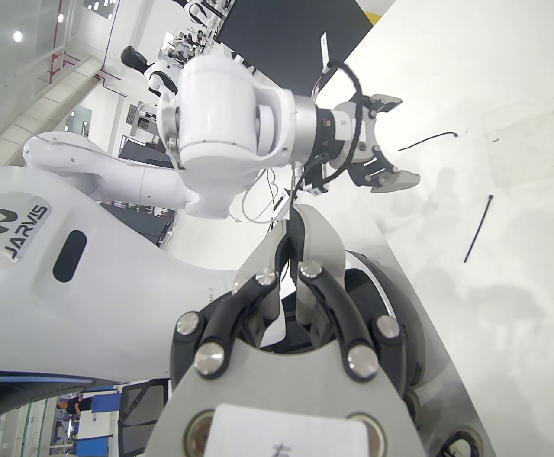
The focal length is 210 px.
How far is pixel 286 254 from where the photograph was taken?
0.116 metres

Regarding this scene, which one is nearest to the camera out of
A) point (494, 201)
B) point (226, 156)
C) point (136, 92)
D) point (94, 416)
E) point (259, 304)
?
point (259, 304)

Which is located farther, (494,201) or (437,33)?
(437,33)

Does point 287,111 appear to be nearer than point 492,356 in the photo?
Yes

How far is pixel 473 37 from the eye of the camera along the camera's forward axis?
333mm

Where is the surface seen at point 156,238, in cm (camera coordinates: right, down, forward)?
(-256.1, 38.9, 405.0)

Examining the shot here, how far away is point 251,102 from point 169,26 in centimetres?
599.9

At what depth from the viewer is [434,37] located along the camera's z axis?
1.286 feet

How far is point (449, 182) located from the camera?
1.023 ft

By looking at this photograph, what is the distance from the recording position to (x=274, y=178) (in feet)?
6.218

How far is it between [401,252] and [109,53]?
7.299 m

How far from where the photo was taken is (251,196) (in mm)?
2140

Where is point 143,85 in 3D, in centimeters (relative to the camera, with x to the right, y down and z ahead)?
(-342.7, -325.3, 476.8)

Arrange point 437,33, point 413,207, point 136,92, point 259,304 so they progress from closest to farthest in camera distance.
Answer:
point 259,304 → point 413,207 → point 437,33 → point 136,92

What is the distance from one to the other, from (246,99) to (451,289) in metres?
0.343

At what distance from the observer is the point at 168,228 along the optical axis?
410.9cm

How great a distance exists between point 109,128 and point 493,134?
21.652 feet

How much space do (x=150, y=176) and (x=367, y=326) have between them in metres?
0.491

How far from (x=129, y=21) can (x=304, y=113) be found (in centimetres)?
672.8

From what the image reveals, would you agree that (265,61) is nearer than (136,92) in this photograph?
Yes

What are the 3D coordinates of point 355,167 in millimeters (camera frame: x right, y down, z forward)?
(86, -63, 251)

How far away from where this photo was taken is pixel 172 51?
7.247 feet

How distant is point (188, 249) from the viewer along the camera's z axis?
3.181 meters
